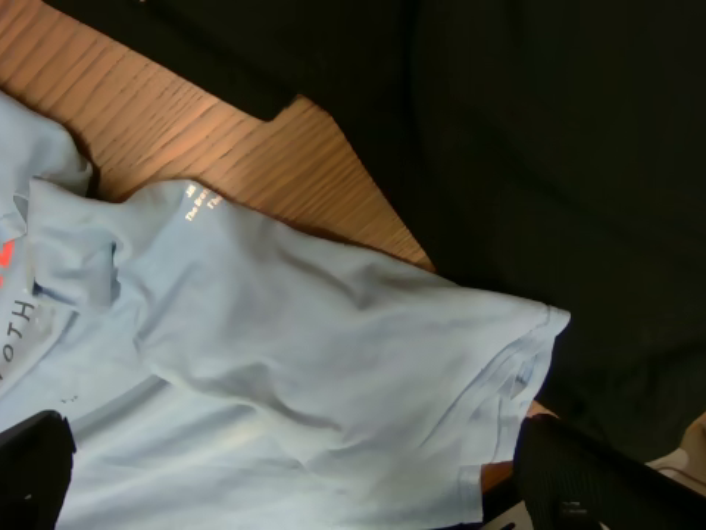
> how far do the fingers have to go forward to get to the light blue T-shirt at (291, 387)
A) 210 millimetres B) 295 millimetres
A)
> What's the vertical misalignment between the gripper heading and the dark cloth at (553, 122), seen in the wrist cam?
A) up 27 millimetres B) down 27 millimetres
A)
> Which way should the end effector shift to line up with the dark cloth at (553, 122), left or right?
A) right B) left
A)
> Tell me the sideways distance I'd have to cover to line up with the light blue T-shirt at (291, 387).
Left 2 millimetres
